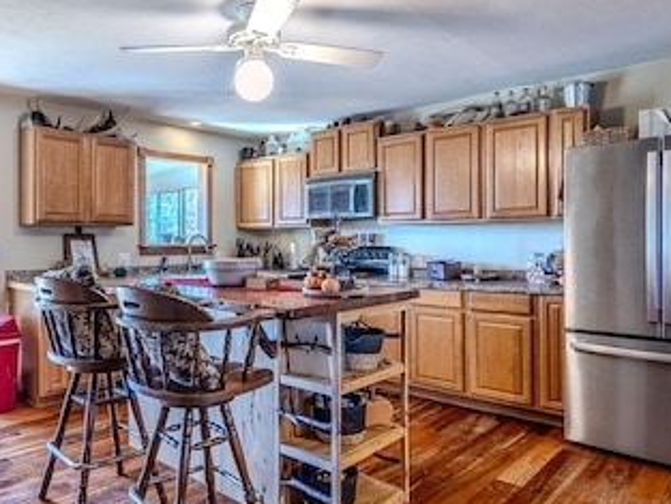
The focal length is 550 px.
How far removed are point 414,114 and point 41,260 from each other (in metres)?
3.50

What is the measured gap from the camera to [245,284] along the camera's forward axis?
8.62 ft

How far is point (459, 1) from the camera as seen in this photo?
111 inches

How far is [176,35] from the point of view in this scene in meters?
2.96

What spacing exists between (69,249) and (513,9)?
3.71m

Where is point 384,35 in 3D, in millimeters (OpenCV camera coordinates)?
(245, -1230, 3214)

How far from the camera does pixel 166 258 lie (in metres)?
5.26

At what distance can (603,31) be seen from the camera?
339 cm

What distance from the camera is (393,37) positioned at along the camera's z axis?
3255mm

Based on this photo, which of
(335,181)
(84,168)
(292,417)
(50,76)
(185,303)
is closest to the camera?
(185,303)

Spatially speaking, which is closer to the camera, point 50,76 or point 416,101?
point 50,76

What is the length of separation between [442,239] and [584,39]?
6.33ft

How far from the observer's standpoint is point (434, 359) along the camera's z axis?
4310 mm

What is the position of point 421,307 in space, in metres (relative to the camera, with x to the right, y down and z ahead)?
(0.60, 0.42, 4.36)

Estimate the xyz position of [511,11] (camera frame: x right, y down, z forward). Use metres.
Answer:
(0.85, -1.22, 3.00)

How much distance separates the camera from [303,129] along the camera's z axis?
227 inches

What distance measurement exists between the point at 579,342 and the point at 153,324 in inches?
106

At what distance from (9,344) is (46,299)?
1.87 m

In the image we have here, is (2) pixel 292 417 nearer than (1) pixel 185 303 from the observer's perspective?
No

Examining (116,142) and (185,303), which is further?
(116,142)

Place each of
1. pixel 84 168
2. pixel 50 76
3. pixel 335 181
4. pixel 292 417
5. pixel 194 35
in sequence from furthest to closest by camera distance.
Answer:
pixel 335 181
pixel 84 168
pixel 50 76
pixel 194 35
pixel 292 417

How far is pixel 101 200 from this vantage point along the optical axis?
439cm

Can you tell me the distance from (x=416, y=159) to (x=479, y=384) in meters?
1.82
